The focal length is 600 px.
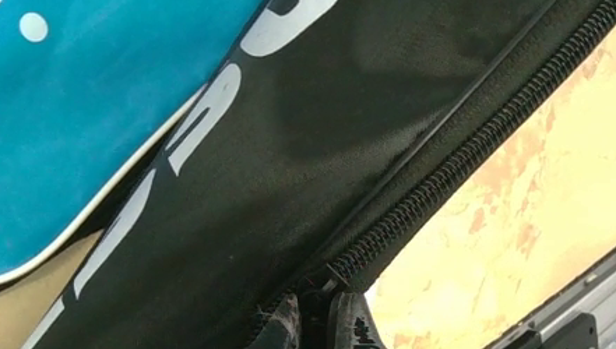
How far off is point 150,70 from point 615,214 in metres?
0.454

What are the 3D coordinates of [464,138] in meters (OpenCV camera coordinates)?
(0.036, -0.008, 0.137)

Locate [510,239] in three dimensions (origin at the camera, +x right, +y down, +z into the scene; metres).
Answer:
(0.153, 0.049, 0.439)

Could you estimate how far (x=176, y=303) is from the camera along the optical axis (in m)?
0.160

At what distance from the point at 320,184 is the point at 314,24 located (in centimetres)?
5.9

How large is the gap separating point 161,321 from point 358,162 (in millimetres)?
68

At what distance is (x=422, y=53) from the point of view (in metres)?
0.153

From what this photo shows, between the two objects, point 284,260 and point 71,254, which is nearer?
point 284,260

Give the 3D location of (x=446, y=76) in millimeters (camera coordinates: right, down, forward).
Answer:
(34, -24, 146)

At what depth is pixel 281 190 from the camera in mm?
154

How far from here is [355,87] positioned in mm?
160

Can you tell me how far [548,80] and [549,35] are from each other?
10 mm

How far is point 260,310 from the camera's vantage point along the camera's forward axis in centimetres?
15.2

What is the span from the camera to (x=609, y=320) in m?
0.529

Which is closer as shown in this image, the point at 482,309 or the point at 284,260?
the point at 284,260

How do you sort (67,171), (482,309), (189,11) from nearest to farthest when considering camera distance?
(67,171), (189,11), (482,309)

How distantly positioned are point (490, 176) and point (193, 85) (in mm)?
238

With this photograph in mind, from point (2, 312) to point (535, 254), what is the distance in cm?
37.2

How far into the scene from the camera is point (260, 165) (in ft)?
0.529

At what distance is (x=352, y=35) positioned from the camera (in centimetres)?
17.1

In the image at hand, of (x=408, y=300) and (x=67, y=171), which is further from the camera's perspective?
(x=408, y=300)

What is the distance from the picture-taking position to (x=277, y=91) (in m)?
0.175

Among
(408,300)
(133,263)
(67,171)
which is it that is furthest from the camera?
(408,300)
